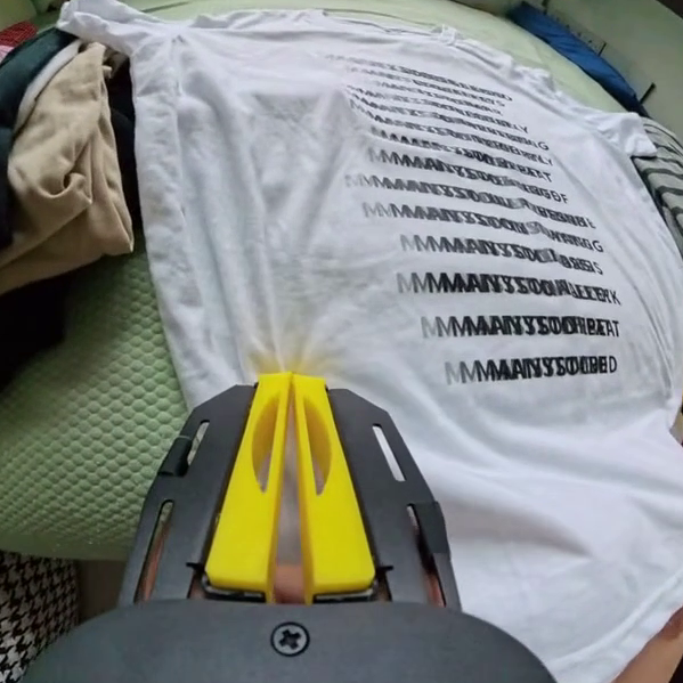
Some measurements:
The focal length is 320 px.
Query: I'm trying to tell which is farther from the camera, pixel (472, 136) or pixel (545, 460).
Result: Pixel (472, 136).
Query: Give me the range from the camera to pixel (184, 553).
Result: Roughly 5.3 centimeters.
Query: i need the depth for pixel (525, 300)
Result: Roughly 20.8 centimeters.
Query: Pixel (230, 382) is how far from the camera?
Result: Roughly 15.5 centimeters.
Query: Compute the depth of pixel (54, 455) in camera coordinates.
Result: Roughly 12.6 centimeters.
